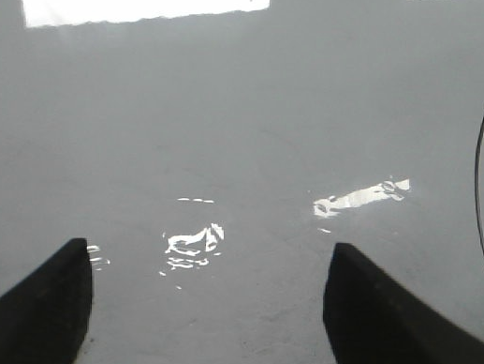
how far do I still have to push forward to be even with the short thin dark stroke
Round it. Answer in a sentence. The axial distance from the jaws to the short thin dark stroke is 15 cm.
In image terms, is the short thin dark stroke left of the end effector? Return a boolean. False
